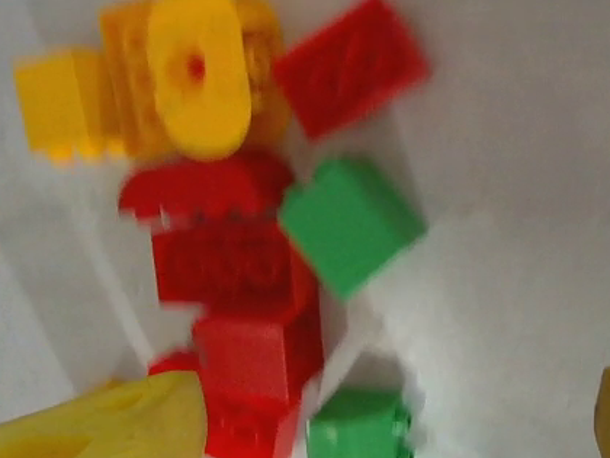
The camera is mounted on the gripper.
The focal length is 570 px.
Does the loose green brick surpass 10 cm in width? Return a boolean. False
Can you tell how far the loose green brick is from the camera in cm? Around 19.2 cm.
